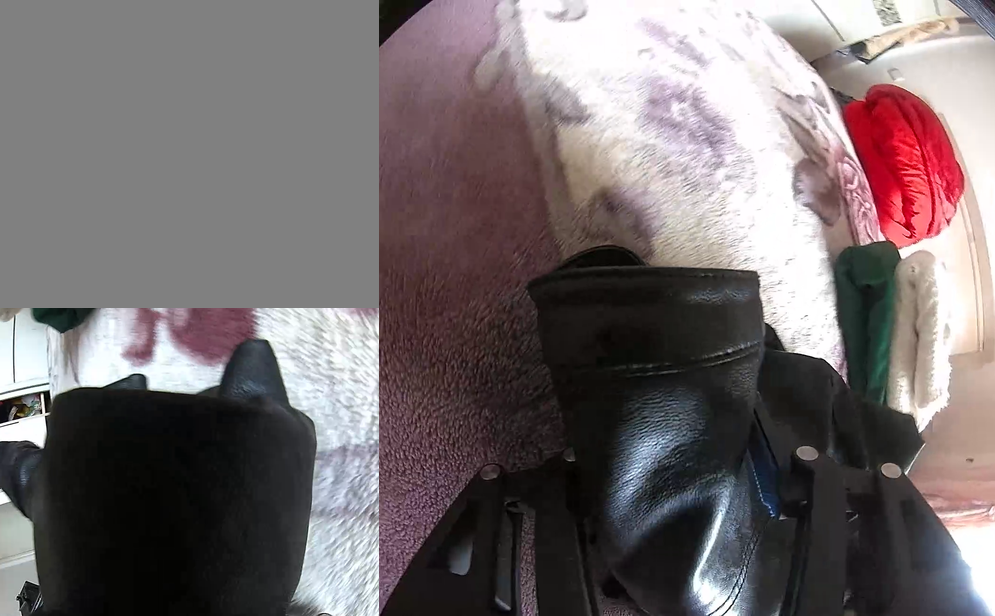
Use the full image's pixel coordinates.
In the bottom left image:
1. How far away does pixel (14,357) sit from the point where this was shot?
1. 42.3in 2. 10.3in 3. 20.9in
1.
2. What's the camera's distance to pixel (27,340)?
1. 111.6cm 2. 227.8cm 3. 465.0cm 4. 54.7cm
1.
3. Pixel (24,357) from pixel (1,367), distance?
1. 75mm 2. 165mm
2.
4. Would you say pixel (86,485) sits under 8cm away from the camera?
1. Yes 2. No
1.
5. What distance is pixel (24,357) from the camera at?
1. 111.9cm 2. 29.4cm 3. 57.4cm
1.
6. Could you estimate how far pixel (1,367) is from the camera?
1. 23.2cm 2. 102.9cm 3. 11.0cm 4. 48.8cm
2.
